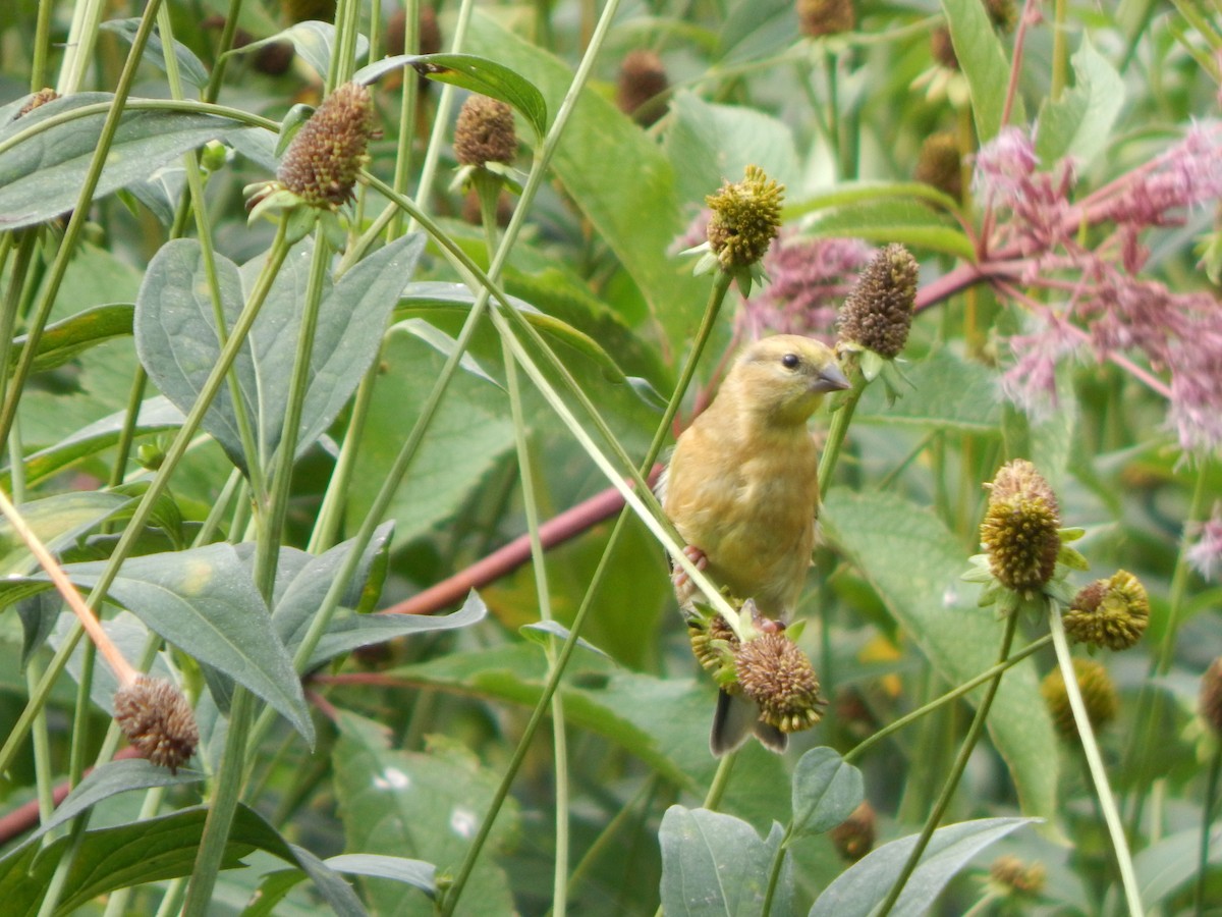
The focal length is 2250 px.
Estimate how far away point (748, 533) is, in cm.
62.3
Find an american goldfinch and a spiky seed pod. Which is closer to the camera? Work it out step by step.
American goldfinch: pixel (754, 496), depth ≈ 62.6 cm
Spiky seed pod: pixel (1021, 527), depth ≈ 45.7 cm
Comparison: 45.7 < 62.6
Closer to the camera: spiky seed pod
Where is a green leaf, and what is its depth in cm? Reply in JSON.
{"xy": [611, 179], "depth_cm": 64.7}
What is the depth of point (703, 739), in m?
0.606
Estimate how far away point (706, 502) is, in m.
0.634
